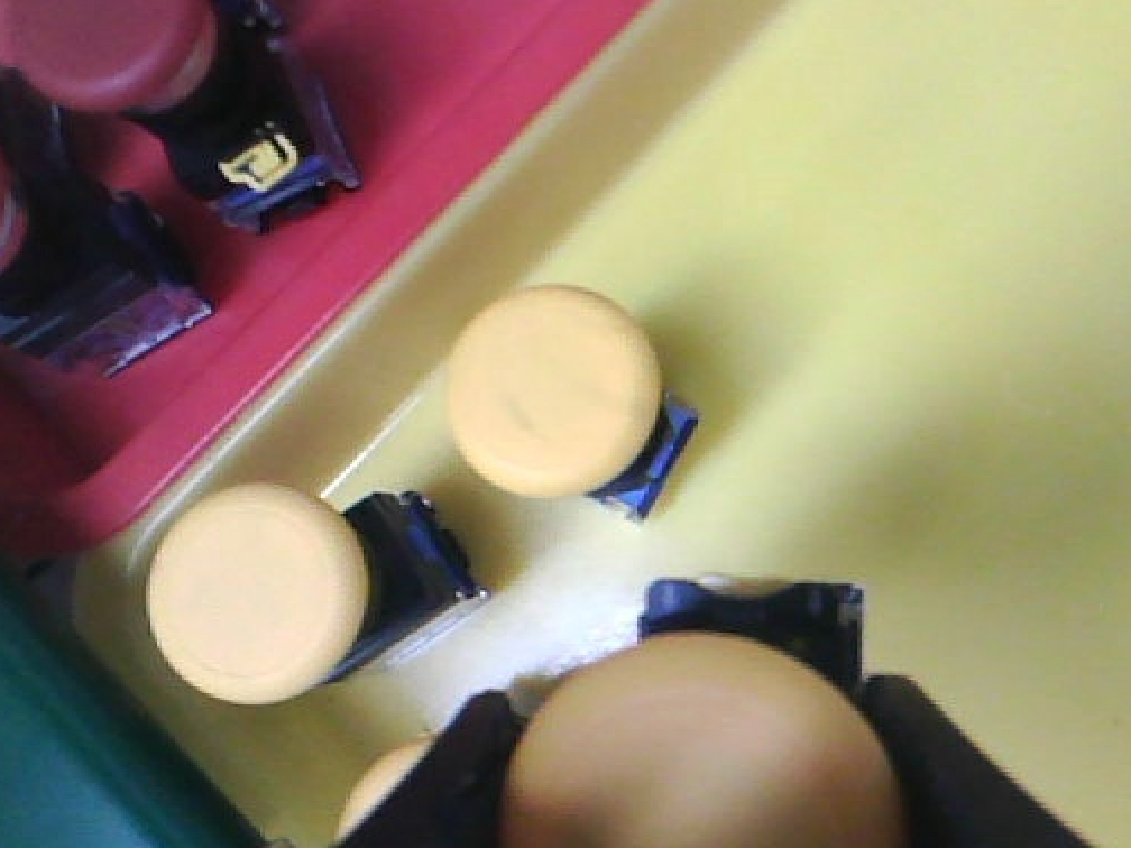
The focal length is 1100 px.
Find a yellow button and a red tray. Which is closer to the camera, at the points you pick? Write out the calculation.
Yellow button: at (261, 573), depth ~ 19.1 cm
Red tray: at (440, 52), depth ~ 28.0 cm
Comparison: 19.1 < 28.0
Closer: yellow button
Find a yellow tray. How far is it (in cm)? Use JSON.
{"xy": [1008, 254], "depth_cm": 26.1}
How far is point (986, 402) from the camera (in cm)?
25.7
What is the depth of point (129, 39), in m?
0.205
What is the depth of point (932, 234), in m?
0.264
